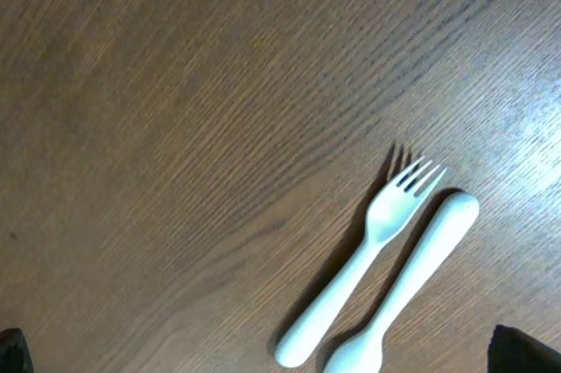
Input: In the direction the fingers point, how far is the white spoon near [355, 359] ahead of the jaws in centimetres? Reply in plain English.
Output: About 14.8 centimeters.
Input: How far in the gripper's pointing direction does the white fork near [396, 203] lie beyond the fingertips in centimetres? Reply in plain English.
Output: 15.7 centimeters along the approach axis.
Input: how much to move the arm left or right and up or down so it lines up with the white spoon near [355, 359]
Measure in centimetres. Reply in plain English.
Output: 6.9 centimeters to the right and 15.0 centimeters down should do it.
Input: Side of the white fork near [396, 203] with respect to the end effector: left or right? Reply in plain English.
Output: Pretty sure it's right.
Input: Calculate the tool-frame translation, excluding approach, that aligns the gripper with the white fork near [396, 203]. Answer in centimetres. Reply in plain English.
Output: In gripper coordinates, pointing the fingers straight at the white fork near [396, 203] calls for a shift of 8.2 centimeters to the right and 4.2 centimeters down.
